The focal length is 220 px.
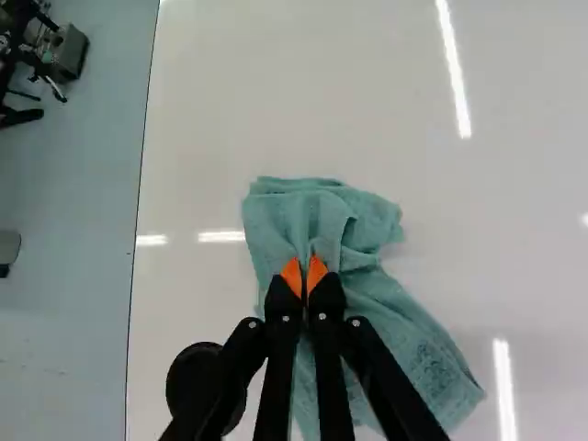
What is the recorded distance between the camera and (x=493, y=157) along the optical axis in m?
0.198

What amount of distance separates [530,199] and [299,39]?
289 millimetres

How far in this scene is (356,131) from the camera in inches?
8.80

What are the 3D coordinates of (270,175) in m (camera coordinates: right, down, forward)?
(-0.033, -0.056, 0.229)

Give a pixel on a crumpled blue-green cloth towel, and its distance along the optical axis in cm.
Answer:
(424, 359), 16.2 cm

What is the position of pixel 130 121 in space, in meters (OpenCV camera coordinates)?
(-1.050, -0.657, 1.322)

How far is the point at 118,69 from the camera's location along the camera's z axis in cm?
142.5

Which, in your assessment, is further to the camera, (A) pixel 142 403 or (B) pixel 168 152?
(B) pixel 168 152

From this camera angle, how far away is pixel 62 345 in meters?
1.131

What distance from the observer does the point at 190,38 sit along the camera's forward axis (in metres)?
0.278

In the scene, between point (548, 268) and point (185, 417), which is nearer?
point (185, 417)

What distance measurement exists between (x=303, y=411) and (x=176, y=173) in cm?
25.7

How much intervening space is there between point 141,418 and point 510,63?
49.9 centimetres

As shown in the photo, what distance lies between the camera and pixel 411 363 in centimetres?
16.2

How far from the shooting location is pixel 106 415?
3.371ft

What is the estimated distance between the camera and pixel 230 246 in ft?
0.725

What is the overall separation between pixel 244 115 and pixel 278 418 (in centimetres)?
26.5

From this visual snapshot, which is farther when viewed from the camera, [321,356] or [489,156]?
[489,156]
